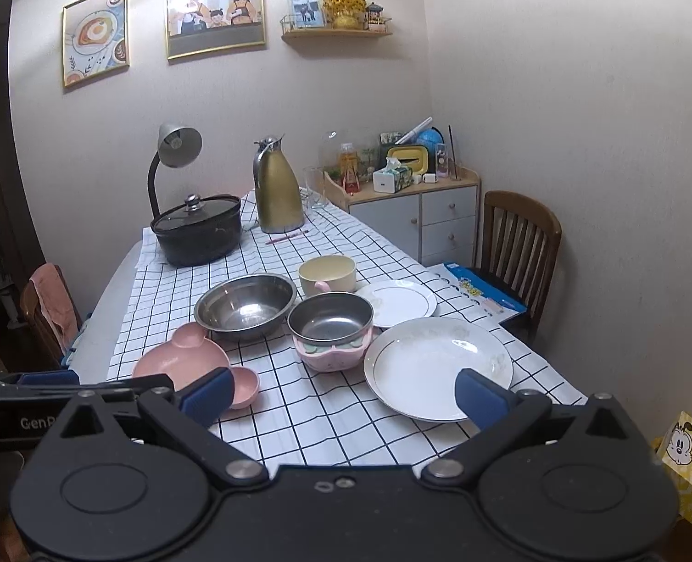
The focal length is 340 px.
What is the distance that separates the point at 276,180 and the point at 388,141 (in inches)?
27.41

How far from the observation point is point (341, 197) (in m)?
1.13

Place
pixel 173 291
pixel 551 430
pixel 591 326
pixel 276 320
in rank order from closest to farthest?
pixel 551 430
pixel 276 320
pixel 173 291
pixel 591 326

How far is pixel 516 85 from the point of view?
940 mm

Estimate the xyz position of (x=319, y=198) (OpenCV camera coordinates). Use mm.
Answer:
(-96, -294, 1193)

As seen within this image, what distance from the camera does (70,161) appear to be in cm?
95.3

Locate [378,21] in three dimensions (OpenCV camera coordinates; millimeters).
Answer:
(131, -1055, 1086)

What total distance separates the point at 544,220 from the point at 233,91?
1.20 metres

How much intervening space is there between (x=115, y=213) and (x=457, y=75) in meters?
1.50

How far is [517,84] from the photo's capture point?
0.94m

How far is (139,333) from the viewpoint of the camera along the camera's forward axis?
0.59 metres

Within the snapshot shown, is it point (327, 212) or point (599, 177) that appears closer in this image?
point (599, 177)

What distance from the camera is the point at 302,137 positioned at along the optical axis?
128.4 centimetres

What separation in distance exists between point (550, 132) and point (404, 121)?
696 millimetres

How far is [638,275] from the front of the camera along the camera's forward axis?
2.336 feet

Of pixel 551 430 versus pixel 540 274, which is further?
pixel 540 274

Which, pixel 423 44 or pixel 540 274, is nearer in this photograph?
pixel 540 274

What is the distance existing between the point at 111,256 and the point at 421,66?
158.6 cm

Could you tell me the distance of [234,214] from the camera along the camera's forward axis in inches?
33.97

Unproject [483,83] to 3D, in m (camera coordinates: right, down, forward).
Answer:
(0.527, -0.767, 1.081)

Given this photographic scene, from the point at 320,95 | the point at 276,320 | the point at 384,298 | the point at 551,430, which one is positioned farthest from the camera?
the point at 320,95

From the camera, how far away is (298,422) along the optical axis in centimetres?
39.8

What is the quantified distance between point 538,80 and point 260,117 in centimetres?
101.9
